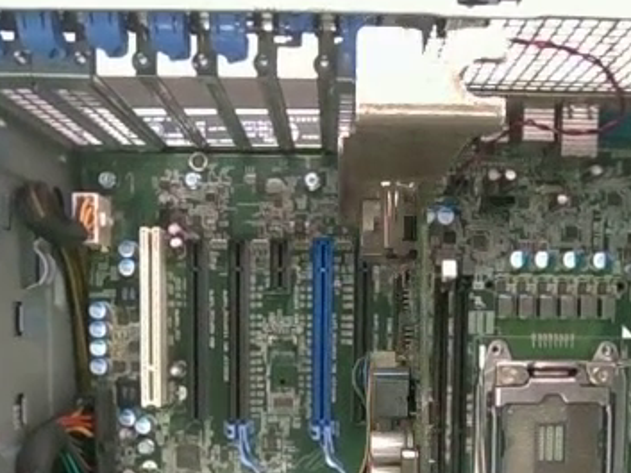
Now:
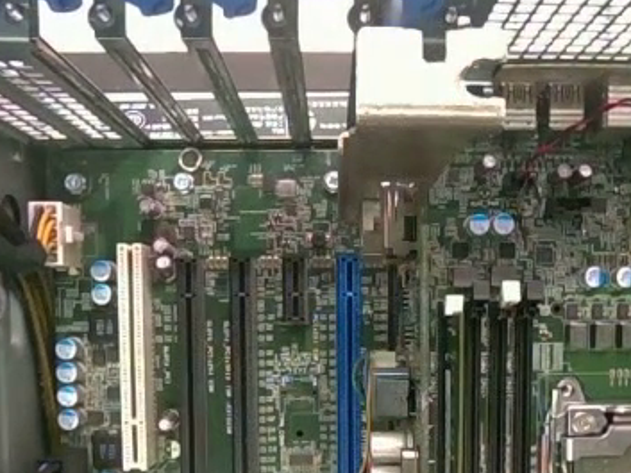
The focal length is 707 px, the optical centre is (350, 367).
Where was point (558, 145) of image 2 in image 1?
[490, 154]
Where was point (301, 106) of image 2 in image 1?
[283, 122]
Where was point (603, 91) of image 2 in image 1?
[520, 113]
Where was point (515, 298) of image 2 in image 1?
[452, 274]
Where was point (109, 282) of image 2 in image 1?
[133, 258]
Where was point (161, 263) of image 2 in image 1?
[174, 243]
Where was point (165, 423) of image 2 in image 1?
[175, 371]
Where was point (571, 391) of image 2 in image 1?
[500, 351]
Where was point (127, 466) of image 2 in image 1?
[145, 403]
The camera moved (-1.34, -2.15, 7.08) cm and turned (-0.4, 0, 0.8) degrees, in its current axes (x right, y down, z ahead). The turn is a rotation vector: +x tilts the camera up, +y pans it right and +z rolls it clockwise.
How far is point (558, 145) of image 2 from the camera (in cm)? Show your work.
Match in image 1: (490, 154)
Lens distortion: small
With the camera's turn undone = (490, 154) rotated by (0.4, 0, -0.8) degrees = (487, 147)
Disparity in x = 487 − 558 = -71 px
Pixels from centre = 487 − 350 = 137 px
Depth = (focal length × move right − pixels from centre × move ahead) ÷ disparity = (707 × (-1.34) − 137 × 7.08) ÷ (-71) = (-947.38 − 969.96) ÷ (-71) = -1917.34 ÷ (-71) = 27.0 cm
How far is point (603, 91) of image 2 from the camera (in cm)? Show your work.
Match in image 1: (520, 113)
Lens distortion: small
With the camera's turn undone = (520, 113) rotated by (0.4, 0, -0.8) degrees = (517, 105)
Disparity in x = 517 − 603 = -86 px
Pixels from centre = 517 − 350 = 167 px
Depth = (focal length × move right − pixels from centre × move ahead) ÷ disparity = (707 × (-1.34) − 167 × 7.08) ÷ (-86) = (-947.38 − 1182.36) ÷ (-86) = -2129.74 ÷ (-86) = 24.8 cm
